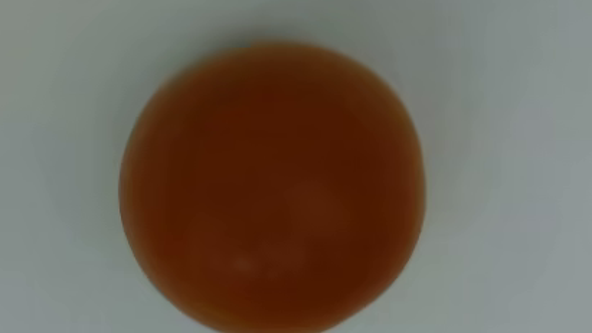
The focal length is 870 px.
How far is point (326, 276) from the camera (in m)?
0.180
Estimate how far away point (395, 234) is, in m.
0.184
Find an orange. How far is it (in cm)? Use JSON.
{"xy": [271, 179], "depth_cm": 17.6}
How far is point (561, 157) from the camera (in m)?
0.222
